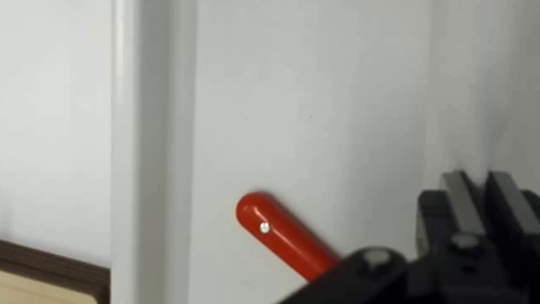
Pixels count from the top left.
[request] Give the depth of pixel 331,290 relative to the camera. Round it. Tell me briefly.
[reply] Looking through the camera, pixel 331,290 is about 11 cm away.
[request] Can you tell me whether pixel 326,137 or pixel 13,243 is closer to the camera? Tell me briefly.
[reply] For pixel 326,137 versus pixel 13,243, closer to the camera is pixel 326,137.
[request] What's the depth to pixel 259,134? Round it. Tell me briefly.
[reply] Pixel 259,134 has a depth from the camera of 28 cm.
[request] the depth at pixel 423,82? Round it. Tell me briefly.
[reply] Pixel 423,82 is at a depth of 26 cm.
[request] distance camera pixel 93,65
Round it. Tell me briefly.
[reply] In camera coordinates, pixel 93,65 has a depth of 30 cm.
[request] Please tell me the depth of pixel 279,172 as seen from the camera. Round it. Tell me briefly.
[reply] The camera is separated from pixel 279,172 by 28 cm.
[request] Measure how far pixel 259,134 and pixel 331,290 are from each other. Round it. Tell me briefly.
[reply] distance from pixel 259,134 to pixel 331,290 is roughly 18 cm
